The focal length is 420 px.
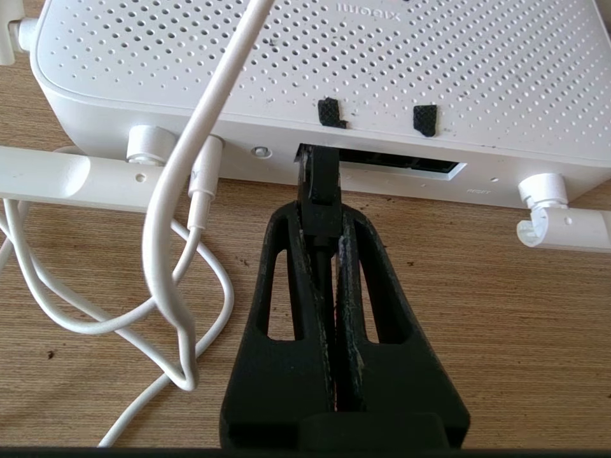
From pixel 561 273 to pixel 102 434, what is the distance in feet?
0.526

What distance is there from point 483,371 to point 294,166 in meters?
0.090

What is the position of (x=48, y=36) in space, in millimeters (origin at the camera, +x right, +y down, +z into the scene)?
(-73, -55, 114)

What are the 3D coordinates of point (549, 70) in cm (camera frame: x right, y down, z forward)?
(8.2, -5.4, 14.4)

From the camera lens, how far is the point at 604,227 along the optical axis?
137 millimetres

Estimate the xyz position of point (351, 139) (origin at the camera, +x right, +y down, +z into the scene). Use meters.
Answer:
(0.013, -0.026, 0.123)

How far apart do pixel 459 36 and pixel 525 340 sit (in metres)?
0.104

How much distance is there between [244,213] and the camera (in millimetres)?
142

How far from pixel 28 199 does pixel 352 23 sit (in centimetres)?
11.2

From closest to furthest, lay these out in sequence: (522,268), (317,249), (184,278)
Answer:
(317,249) < (184,278) < (522,268)

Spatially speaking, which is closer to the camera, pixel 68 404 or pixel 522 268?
pixel 68 404

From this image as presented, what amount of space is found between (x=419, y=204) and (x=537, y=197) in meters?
0.038

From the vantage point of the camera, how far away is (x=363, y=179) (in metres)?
0.144

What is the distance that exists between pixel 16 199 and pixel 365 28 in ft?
0.384

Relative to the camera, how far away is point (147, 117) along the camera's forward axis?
114 millimetres

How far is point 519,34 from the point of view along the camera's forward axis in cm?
14.7

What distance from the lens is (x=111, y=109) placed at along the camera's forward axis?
0.366 feet

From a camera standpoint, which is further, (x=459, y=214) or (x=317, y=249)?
(x=459, y=214)

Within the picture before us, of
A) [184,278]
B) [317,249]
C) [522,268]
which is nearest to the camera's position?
[317,249]

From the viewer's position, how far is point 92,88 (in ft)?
0.364

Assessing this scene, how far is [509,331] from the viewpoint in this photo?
142 millimetres

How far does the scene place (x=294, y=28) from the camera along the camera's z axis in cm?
12.9

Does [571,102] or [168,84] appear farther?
[571,102]
